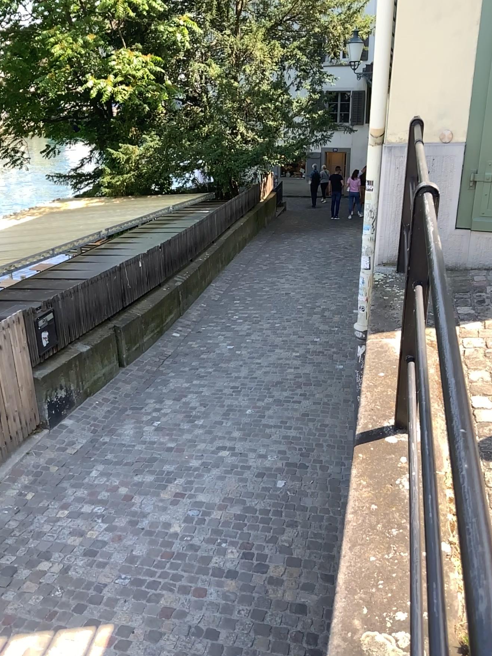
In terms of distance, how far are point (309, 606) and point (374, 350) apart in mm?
1797

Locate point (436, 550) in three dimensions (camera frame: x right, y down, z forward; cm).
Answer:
(34, 40, 107)

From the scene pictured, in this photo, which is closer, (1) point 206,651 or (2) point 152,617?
(1) point 206,651

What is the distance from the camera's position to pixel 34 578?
396 centimetres

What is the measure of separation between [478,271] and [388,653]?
8.82 ft

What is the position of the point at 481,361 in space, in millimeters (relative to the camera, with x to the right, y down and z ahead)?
(1089, 155, 2770)

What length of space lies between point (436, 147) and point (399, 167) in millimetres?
242

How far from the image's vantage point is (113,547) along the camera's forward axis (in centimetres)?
425

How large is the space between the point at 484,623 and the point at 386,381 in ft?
4.20

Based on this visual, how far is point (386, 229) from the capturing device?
3891 mm

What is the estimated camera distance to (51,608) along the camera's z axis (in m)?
3.69

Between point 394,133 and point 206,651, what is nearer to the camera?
point 206,651

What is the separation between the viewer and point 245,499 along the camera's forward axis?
15.7ft

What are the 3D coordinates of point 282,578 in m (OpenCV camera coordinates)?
(0.23, 1.63, 3.91)

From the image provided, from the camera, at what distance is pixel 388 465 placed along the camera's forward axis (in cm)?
216

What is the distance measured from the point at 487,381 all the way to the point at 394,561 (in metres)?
1.16

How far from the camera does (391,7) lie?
351 cm

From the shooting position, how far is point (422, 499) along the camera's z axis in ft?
3.80

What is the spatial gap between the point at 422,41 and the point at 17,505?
4.45 m

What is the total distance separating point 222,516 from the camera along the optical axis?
4561 millimetres
